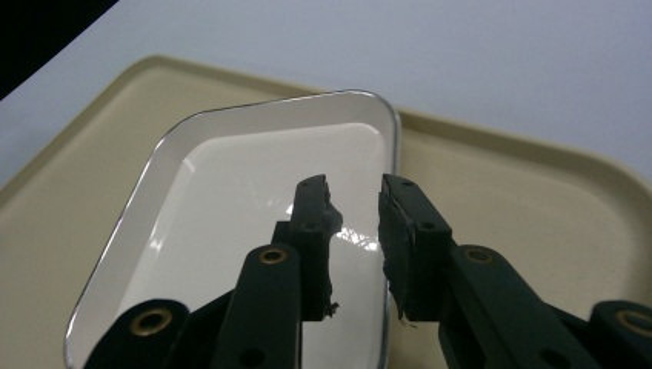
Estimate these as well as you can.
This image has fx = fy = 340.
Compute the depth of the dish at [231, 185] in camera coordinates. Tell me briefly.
Roughly 19.6 centimetres from the viewpoint.

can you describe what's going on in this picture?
a dark two-fingered gripper is held open above a shiny white tray with a thin dark rim. the white tray sits on a bigger beige tray, which is on a pale surface. nothing is between the gripper's fingers, and the top left corner of the view is black.

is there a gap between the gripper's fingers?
yes, the fingers are apart.

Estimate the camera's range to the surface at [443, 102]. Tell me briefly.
Maybe 18.2 centimetres.

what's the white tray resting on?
a larger beige tray

